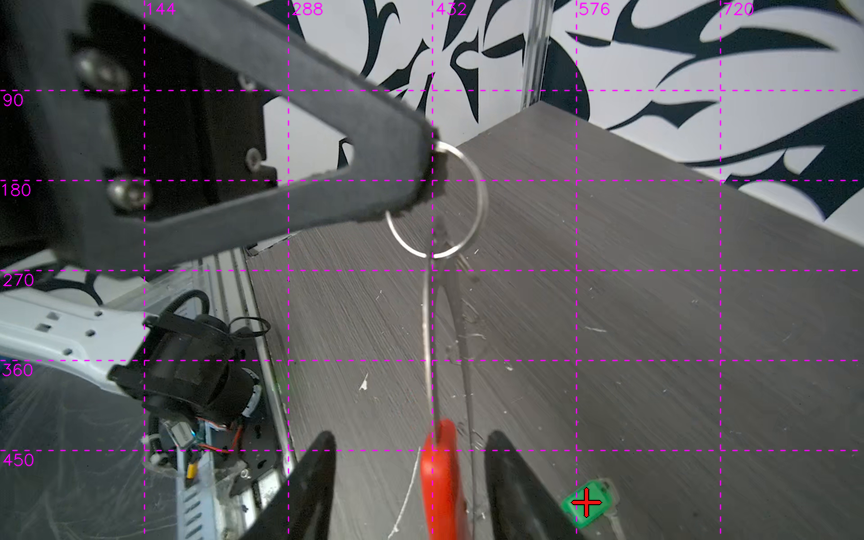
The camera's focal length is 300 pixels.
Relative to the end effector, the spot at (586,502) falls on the right.
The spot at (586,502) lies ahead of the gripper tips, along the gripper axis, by ten centimetres.
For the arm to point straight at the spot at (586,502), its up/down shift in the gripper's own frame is twenty-one centimetres down.
